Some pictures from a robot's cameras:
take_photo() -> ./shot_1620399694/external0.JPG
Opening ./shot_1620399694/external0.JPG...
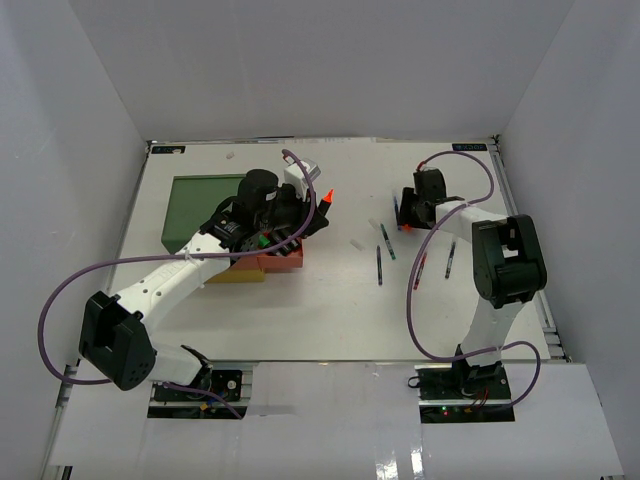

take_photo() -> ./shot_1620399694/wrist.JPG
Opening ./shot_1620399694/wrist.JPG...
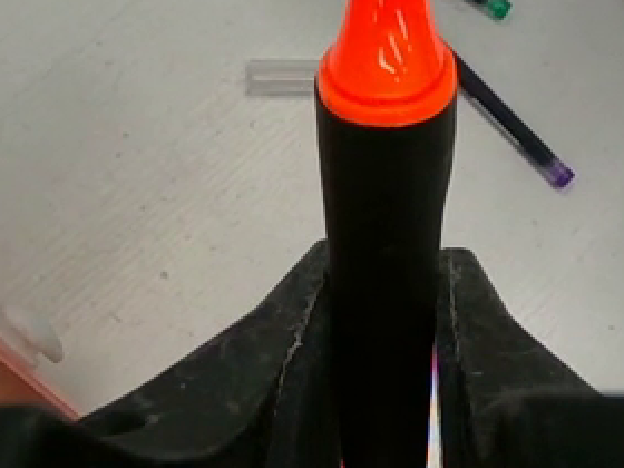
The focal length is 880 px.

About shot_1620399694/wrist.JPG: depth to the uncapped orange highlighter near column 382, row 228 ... 10.9 centimeters
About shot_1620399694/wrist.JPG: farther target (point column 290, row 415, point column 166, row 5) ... point column 166, row 5
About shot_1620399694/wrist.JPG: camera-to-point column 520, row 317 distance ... 38.1 centimeters
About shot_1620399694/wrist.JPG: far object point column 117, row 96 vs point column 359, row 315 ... point column 117, row 96
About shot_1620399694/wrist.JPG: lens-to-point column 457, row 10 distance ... 40.0 centimeters
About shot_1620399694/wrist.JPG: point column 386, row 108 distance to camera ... 9.7 centimeters
